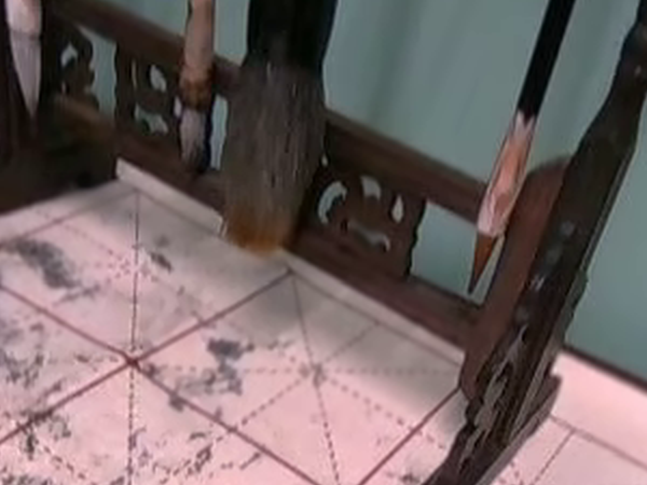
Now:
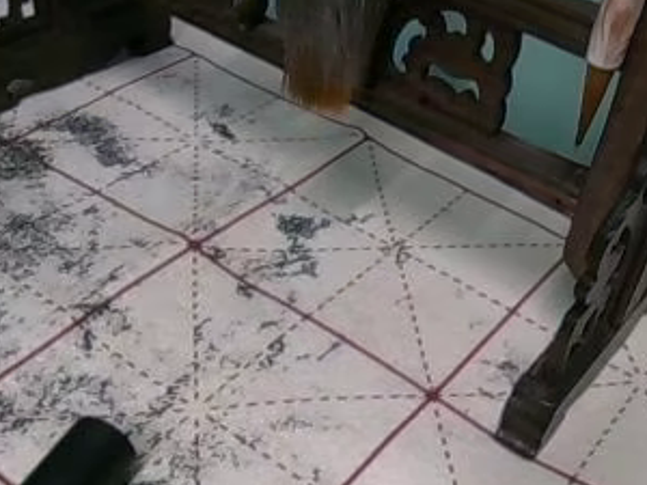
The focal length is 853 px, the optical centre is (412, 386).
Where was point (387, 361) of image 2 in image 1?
[302, 470]
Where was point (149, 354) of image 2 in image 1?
[87, 458]
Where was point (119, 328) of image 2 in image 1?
[60, 434]
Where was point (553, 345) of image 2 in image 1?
[447, 461]
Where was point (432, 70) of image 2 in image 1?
[350, 224]
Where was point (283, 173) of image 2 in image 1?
[214, 301]
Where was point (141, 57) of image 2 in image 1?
[87, 189]
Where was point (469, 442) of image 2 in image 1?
out of view
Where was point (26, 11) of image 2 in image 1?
out of view
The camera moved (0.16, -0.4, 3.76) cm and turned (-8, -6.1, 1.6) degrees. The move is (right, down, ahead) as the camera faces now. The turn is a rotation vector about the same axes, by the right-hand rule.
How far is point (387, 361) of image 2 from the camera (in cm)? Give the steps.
In image 1: (302, 470)
Lens distortion: small
Without the rotation = (302, 470) rotated by (8, 6.1, -1.6) degrees = (395, 352)
Shift in y = 352 - 361 = -9 px, too small to triangulate
Estimated depth ≈ 26.7 cm
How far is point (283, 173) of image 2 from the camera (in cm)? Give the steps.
In image 1: (214, 301)
Lens distortion: small
Without the rotation = (214, 301) rotated by (8, 6.1, -1.6) degrees = (300, 185)
Shift in x = 300 - 283 = 17 px
Pixels from centre = 300 - 412 = -112 px
Depth = (focal length · move right - pixels from centre · move ahead) / shift = (853 · 0.16 - (-112) · 3.76) / 17 = (136.48 - (-421.12)) / 17 = 557.6 / 17 = 32.8 cm
